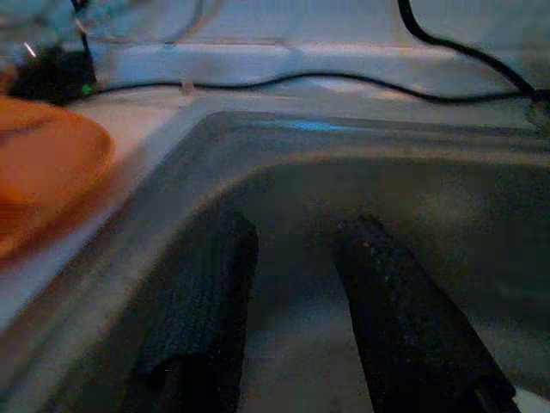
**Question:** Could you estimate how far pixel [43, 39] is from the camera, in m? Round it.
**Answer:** About 0.31 meters.

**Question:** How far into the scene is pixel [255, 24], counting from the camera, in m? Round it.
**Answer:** About 0.29 meters.

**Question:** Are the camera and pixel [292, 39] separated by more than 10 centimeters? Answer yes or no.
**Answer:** Yes.

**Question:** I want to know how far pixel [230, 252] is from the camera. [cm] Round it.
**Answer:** About 8 centimeters.

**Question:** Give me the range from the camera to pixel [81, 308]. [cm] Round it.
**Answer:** About 13 centimeters.

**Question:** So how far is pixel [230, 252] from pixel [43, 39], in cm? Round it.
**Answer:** About 34 centimeters.

